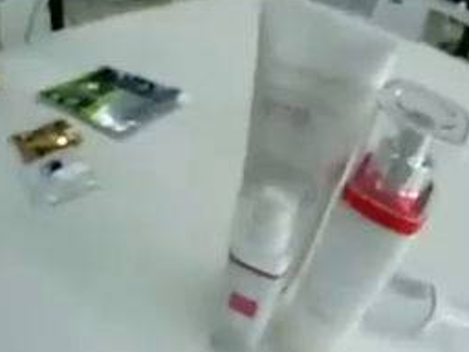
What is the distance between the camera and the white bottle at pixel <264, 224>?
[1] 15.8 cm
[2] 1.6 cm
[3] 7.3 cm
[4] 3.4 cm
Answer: [1]
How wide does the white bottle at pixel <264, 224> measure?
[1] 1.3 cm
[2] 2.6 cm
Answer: [2]
